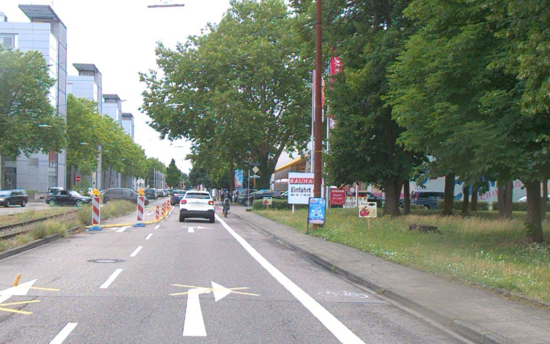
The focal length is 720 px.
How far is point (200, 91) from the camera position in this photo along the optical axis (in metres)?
78.3

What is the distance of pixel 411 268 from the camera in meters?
14.7

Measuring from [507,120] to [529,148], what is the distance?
91 cm

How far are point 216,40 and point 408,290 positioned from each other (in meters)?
67.4

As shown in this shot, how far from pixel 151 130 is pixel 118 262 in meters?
62.0

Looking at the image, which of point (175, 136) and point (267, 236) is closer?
point (267, 236)

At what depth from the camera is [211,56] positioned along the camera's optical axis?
71199 millimetres

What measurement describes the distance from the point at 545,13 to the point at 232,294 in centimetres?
1050

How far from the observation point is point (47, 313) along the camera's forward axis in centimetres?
911

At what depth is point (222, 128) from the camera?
230 feet

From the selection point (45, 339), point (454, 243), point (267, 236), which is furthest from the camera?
point (267, 236)

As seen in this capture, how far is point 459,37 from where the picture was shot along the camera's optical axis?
2043cm

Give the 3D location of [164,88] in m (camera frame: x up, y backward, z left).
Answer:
(8.70, -78.08, 12.10)

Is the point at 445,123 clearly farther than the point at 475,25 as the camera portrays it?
No

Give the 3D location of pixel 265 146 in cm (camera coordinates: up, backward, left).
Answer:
(260, -7688, 104)

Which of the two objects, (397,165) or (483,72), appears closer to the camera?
(483,72)

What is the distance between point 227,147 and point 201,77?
7324 millimetres

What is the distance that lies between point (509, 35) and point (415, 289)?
29.9ft

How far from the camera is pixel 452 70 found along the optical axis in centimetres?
2083

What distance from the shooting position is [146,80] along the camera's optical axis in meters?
75.4

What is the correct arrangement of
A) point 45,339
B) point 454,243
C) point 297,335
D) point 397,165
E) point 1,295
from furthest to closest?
point 397,165
point 454,243
point 1,295
point 297,335
point 45,339

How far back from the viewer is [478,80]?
813 inches

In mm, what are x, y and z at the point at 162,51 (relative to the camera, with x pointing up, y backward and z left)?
(12008, -74848, 11830)
